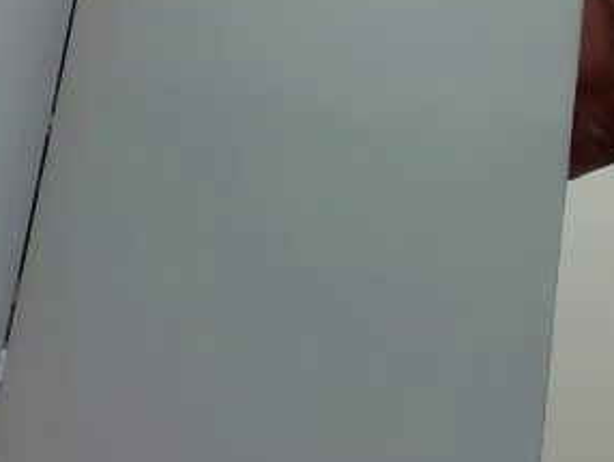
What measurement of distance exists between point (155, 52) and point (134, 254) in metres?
0.160

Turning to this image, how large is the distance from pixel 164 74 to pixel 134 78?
2.4 centimetres

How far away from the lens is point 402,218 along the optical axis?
3.062 ft

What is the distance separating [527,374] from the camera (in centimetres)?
89.3

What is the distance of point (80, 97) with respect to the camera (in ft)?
3.299

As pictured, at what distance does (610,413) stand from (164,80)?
81.11 inches

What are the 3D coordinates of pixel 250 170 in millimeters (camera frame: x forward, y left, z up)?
(964, 42, 45)

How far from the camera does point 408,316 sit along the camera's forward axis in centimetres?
91.6

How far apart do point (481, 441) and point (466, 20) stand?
305mm

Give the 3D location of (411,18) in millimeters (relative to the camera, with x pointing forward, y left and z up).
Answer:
(967, -77, 158)

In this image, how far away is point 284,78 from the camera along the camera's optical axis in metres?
0.976

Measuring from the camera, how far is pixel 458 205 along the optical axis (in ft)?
3.045

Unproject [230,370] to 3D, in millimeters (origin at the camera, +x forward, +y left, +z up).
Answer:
(931, 54, -99)

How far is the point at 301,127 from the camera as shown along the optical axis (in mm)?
964

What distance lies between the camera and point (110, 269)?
0.966 meters

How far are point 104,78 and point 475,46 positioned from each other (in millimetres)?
285

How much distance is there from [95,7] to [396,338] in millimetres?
356

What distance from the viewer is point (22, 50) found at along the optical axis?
0.946 meters
